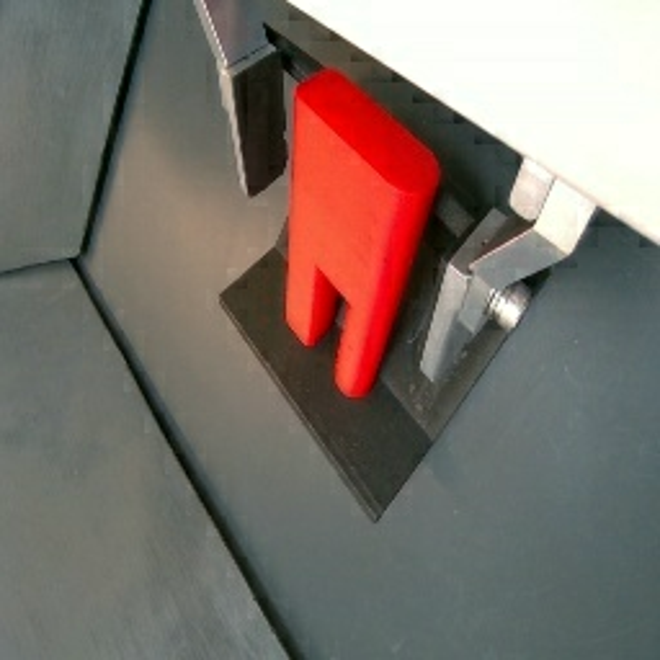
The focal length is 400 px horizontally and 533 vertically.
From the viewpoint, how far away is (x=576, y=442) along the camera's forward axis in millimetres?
167

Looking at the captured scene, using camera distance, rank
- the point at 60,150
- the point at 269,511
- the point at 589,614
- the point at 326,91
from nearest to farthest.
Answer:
the point at 326,91 < the point at 589,614 < the point at 269,511 < the point at 60,150

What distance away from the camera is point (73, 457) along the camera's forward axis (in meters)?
0.30

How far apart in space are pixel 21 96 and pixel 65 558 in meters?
0.25

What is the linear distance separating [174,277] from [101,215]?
0.10 m

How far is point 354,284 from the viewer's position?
151mm

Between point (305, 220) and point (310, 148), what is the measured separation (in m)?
0.03

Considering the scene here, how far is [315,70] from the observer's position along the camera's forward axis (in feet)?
0.50

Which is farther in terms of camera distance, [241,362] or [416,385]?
[241,362]

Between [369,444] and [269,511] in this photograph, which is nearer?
[369,444]

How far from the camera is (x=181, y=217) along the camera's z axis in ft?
0.93

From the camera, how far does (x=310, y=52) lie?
217 mm

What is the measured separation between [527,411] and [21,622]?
32.3 cm

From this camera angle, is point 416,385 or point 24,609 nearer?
point 416,385

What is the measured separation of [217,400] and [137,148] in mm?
157

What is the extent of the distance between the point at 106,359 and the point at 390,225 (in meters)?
0.28

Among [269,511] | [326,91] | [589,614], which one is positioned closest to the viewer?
[326,91]

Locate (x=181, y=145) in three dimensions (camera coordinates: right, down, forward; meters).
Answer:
(-0.097, -0.096, 0.277)

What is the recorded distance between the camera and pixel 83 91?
0.970ft

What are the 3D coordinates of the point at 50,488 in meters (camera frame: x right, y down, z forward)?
(-0.199, 0.087, 0.292)

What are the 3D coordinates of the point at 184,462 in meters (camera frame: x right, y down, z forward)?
(-0.105, 0.076, 0.307)

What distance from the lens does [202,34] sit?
0.26 meters

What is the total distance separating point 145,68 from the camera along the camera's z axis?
0.29 m
